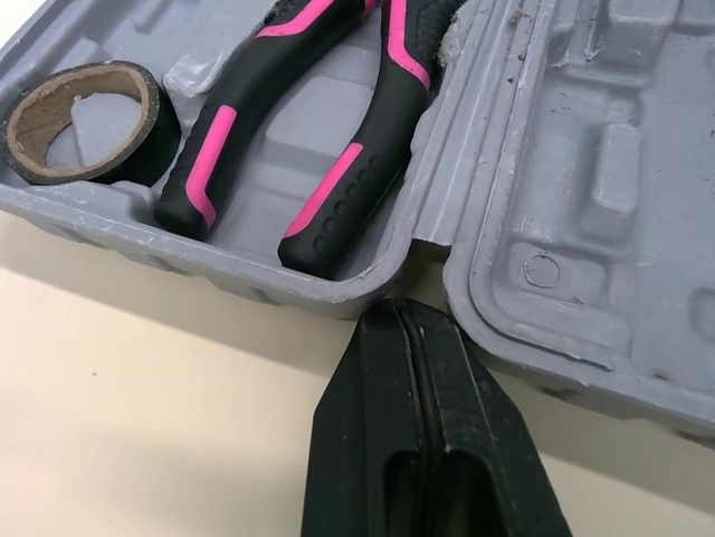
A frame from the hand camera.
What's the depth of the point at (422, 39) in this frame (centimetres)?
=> 11.1 cm.
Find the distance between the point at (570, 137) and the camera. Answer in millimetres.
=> 103 mm.
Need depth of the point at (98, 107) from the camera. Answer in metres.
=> 0.118 m.
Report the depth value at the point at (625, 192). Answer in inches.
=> 3.7 in.
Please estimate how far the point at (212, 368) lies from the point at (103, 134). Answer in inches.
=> 2.7 in.
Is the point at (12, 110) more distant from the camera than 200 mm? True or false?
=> False.
